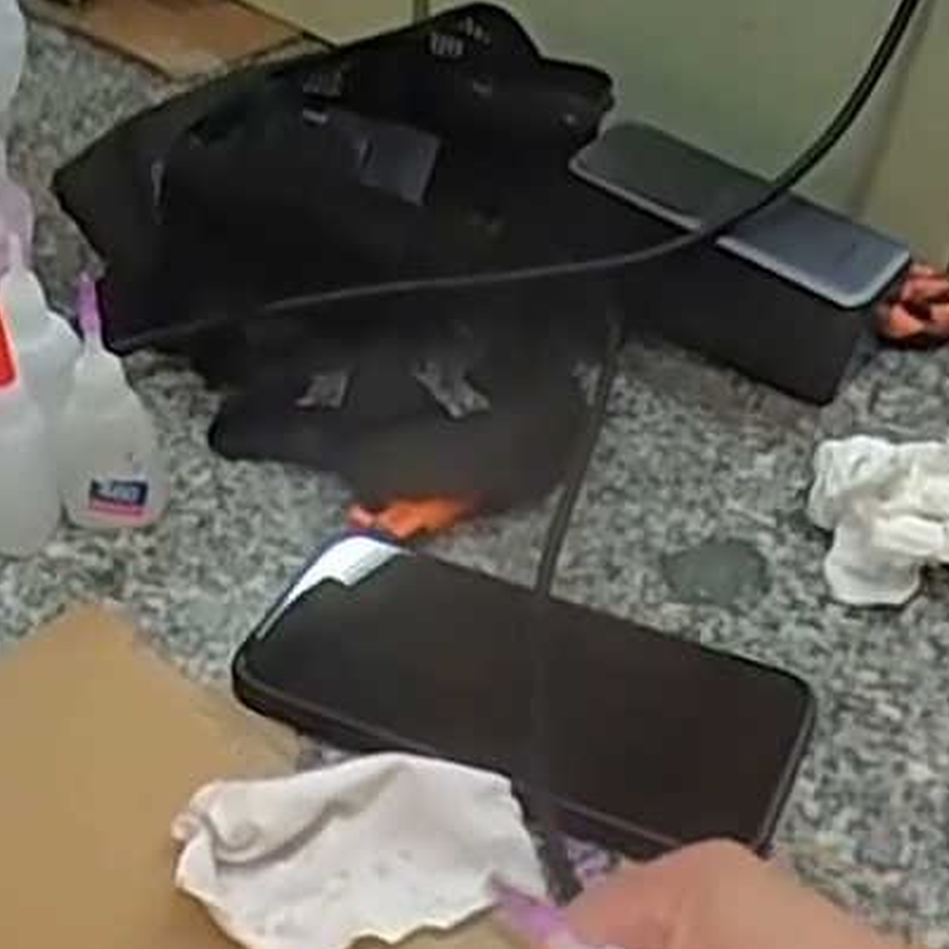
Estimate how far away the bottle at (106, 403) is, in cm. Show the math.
Endpoints: (84, 276), (121, 529)
Actual size ≈ 8.6 cm
Size in the image = √((121 - 84)² + (529 - 276)²) = 256 px
Focal length ≈ 1590 px
Distance = focal length · actual size / size in the image = 1590 · 8.6 / 256 = 53.4 cm
